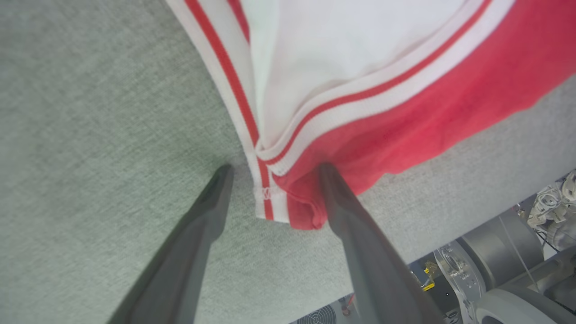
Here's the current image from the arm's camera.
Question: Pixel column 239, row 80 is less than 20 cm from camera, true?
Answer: yes

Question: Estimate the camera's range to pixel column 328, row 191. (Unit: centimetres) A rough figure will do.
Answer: 9

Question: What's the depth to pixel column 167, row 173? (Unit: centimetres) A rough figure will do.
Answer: 9

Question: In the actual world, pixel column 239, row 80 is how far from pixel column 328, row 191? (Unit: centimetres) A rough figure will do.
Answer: 5

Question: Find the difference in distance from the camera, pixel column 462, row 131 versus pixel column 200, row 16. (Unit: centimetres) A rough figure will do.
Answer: 3

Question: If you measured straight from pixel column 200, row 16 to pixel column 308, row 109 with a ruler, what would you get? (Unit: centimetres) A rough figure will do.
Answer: 5

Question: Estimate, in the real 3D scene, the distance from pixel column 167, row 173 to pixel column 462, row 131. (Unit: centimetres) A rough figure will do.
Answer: 14

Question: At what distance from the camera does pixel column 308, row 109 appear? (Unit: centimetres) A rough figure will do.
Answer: 9

